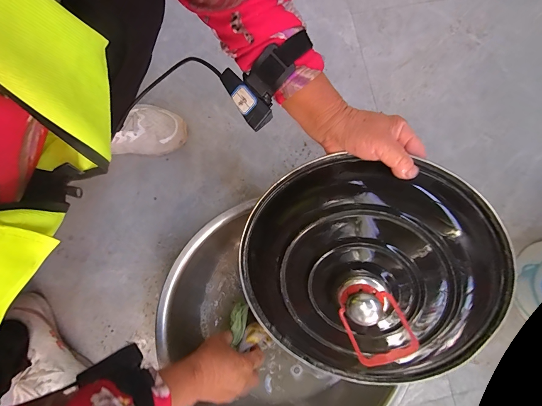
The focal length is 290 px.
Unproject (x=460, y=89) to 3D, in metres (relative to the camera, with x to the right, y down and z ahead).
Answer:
(0.401, -0.241, 0.615)

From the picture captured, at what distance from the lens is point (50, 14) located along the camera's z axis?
15.1 centimetres

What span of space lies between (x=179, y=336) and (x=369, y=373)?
311mm

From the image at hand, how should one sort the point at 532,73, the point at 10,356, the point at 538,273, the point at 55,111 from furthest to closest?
the point at 532,73 → the point at 538,273 → the point at 10,356 → the point at 55,111

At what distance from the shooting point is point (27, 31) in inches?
5.50

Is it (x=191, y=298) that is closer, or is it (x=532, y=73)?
(x=191, y=298)

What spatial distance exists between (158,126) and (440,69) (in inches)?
23.29

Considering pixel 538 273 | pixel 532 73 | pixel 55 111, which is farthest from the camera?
pixel 532 73

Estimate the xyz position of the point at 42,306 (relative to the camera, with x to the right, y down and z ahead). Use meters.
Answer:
(-0.396, 0.180, 0.503)

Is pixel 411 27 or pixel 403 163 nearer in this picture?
pixel 403 163

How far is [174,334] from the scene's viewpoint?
50.0 centimetres

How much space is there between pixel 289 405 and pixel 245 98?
493 mm

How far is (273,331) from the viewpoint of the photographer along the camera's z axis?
1.395 feet

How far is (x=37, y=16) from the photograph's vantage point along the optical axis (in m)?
0.144

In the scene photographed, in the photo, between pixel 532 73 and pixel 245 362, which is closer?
pixel 245 362

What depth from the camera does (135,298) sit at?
528 mm

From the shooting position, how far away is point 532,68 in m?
0.621

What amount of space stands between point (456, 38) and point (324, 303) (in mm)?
652

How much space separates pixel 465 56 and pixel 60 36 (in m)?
0.750

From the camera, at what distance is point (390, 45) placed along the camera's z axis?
621 millimetres

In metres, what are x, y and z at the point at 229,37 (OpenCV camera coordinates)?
(-0.042, -0.167, 0.293)

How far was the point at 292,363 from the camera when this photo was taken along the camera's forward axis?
1.670 feet

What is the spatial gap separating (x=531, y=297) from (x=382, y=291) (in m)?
0.418
